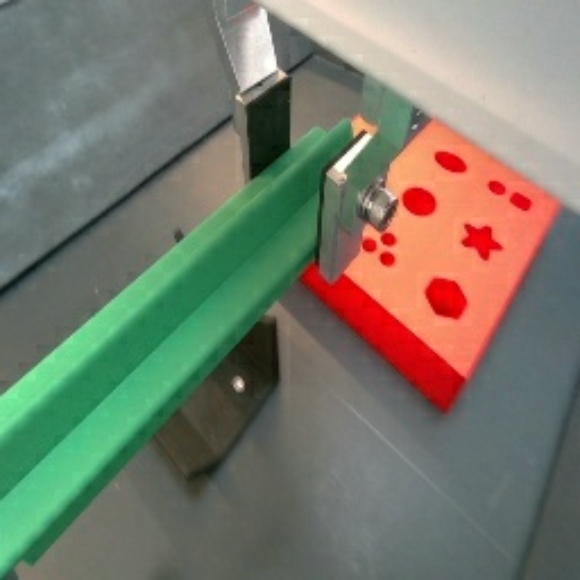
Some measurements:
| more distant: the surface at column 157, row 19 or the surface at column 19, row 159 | the surface at column 157, row 19 |
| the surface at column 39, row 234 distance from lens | 40.7 cm |
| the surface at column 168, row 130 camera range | 49.0 cm |
